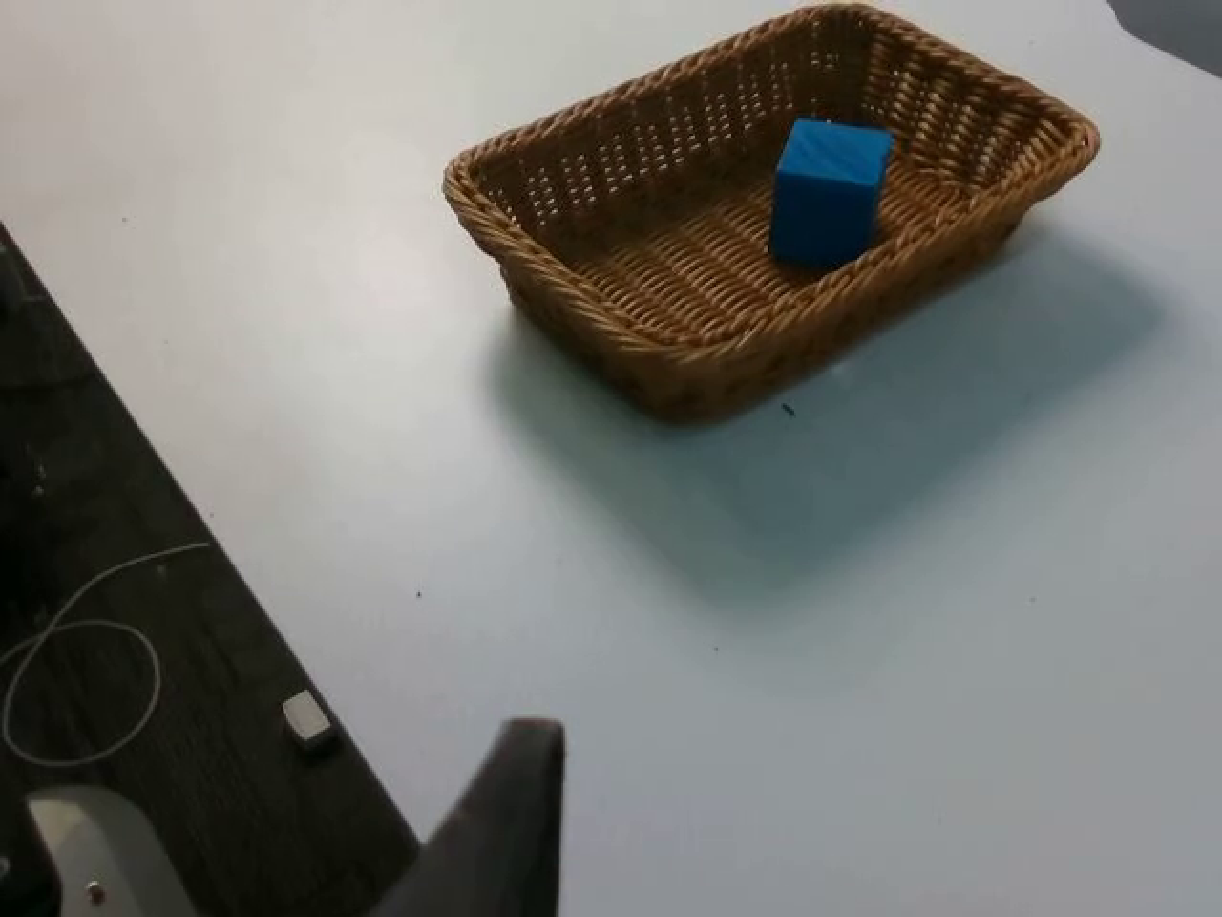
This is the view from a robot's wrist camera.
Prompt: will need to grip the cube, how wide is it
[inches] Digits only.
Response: 2.0

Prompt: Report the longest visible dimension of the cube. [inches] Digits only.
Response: 2.9

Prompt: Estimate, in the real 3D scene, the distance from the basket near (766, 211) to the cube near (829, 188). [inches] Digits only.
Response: 3.0

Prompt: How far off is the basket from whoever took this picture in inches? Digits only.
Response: 25.3

